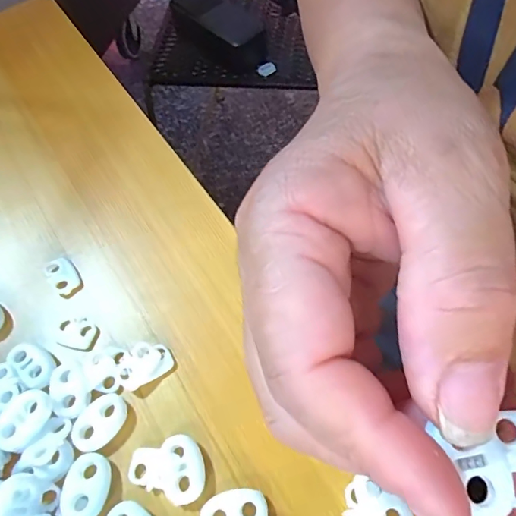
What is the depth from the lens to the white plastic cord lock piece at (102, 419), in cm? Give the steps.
Edges: (123, 398), (75, 447)
True span parallel to the image plane ≈ 2.5 cm
Span in the image = √((123 - 75)² + (447 - 398)²) = 69 px
Focal length ≈ 450 px
Distance from the camera = focal length · true span / span in the image = 450 · 2.5 / 69 = 16.3 cm
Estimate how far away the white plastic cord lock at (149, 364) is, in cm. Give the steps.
Edges: (120, 384), (172, 355)
True span parallel to the image plane ≈ 2.4 cm
Span in the image = √((172 - 120)² + (384 - 355)²) = 60 px
Distance from the camera = focal length · true span / span in the image = 450 · 2.4 / 60 = 18.0 cm
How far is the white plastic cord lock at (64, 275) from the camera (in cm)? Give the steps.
Edges: (51, 261), (74, 295)
True span parallel to the image plane ≈ 1.9 cm
Span in the image = √((74 - 51)² + (295 - 261)²) = 41 px
Distance from the camera = focal length · true span / span in the image = 450 · 1.9 / 41 = 20.9 cm
